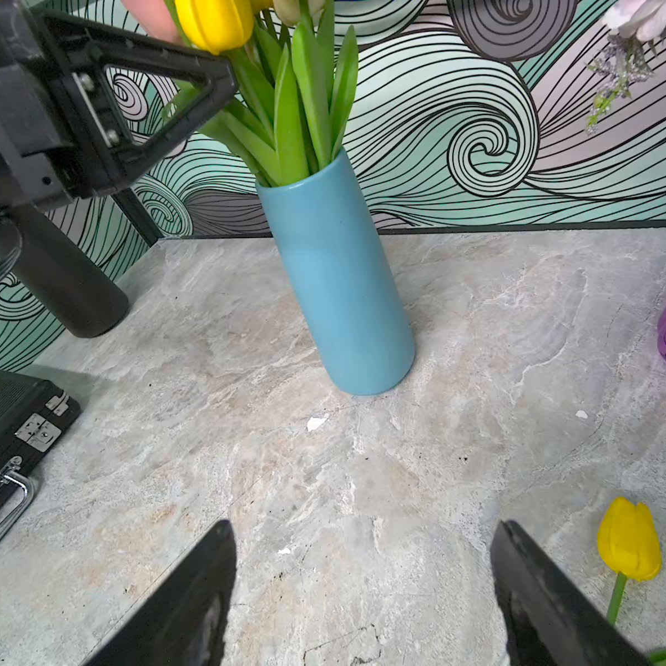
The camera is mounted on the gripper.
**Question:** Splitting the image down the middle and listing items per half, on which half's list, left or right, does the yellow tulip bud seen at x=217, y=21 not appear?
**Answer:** right

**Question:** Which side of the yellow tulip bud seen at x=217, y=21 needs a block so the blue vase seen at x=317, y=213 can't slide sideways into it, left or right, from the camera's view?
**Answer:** right

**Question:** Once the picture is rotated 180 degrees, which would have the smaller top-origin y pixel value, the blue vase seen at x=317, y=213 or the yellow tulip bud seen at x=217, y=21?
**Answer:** the blue vase

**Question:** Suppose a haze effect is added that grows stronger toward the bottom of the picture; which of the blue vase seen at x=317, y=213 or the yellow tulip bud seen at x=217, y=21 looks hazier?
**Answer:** the blue vase

